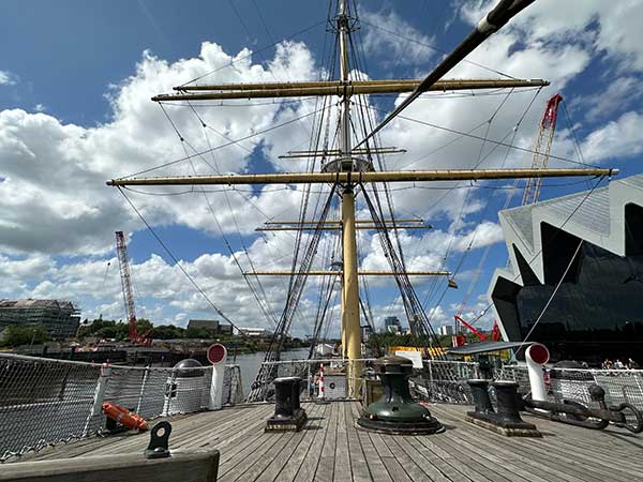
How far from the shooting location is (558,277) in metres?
24.3

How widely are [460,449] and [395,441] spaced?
0.78 meters

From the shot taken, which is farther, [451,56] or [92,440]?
[92,440]

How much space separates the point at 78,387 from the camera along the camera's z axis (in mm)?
5156

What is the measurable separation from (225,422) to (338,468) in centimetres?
327

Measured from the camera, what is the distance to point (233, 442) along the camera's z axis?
428cm

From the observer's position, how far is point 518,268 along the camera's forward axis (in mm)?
27500

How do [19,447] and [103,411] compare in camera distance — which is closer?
[19,447]

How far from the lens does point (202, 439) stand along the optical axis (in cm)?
443

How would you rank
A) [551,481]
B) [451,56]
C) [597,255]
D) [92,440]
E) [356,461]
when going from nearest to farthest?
[451,56] → [551,481] → [356,461] → [92,440] → [597,255]

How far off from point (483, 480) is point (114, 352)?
5469 centimetres

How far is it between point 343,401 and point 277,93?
44.8 ft

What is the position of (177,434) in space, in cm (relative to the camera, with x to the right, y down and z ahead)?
(-213, 286, 489)

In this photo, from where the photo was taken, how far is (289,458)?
356 cm

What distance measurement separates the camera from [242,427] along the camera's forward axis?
5.25 metres

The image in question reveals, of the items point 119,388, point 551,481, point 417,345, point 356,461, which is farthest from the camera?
point 417,345

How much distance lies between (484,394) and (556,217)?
71.6 ft

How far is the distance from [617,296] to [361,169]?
18.1 meters

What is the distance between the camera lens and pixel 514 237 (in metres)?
27.3

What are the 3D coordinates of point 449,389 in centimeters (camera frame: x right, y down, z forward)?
(418, 484, 1080)

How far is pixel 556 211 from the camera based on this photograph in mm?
23016

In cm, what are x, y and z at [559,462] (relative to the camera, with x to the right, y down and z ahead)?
(250, 232, 347)
